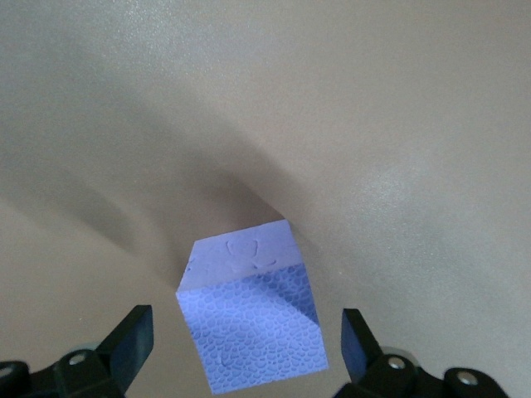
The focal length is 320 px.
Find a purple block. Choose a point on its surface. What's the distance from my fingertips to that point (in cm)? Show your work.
Where the fingertips would meet: pixel (247, 324), depth ≈ 16.4 cm
Purple block: pixel (246, 300), depth ≈ 14.5 cm
Ahead = object depth - fingertip depth = 14.5 - 16.4 = -1.9 cm
Right of the fingertips ≈ 0.0 cm
Down from the fingertips ≈ -1.8 cm
Straight-line distance = √(ahead² + right² + down²) = √((-1.9)² + 0.0² + (-1.8)²) = 2.6 cm
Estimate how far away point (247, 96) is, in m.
0.18
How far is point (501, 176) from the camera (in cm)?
20.0
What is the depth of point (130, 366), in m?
0.13
